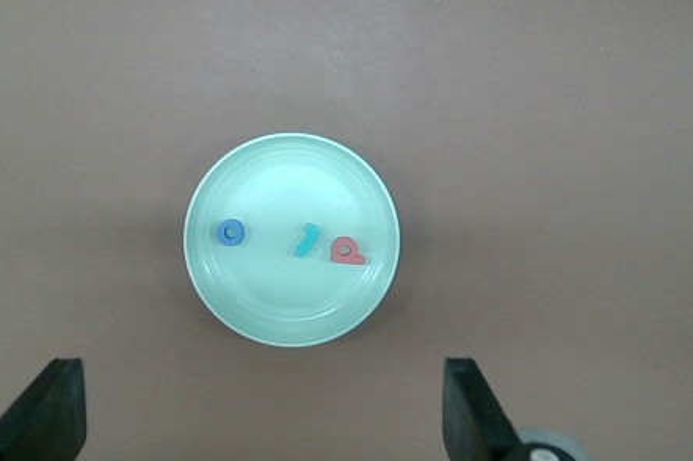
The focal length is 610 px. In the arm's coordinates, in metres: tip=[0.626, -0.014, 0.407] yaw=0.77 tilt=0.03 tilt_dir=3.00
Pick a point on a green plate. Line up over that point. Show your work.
Green plate: at (290, 239)
Spot straight below the gripper: (301, 179)
Gap right in the picture ≈ -0.011 m
Gap up in the picture ≈ -0.057 m
Picture right, in the arm's axes = (cos(yaw), sin(yaw)) = (cos(0.77), sin(0.77)) = (0.718, 0.696)
Picture up, in the arm's axes = (-sin(yaw), cos(yaw)) = (-0.696, 0.718)
Move = gap right × picture right + gap up × picture up = -0.011 × (0.718, 0.696) + (-0.057) × (-0.696, 0.718) = (0.032, -0.049) m
New position = tip + move = (0.626, -0.014) + (0.032, -0.049) = (0.658, -0.063) m
Length of the move = √(0.032² + (-0.049)²) = 0.059 m
Lined up before moving (within 0.02 m)? 0.059 ≥ 0.02, so no
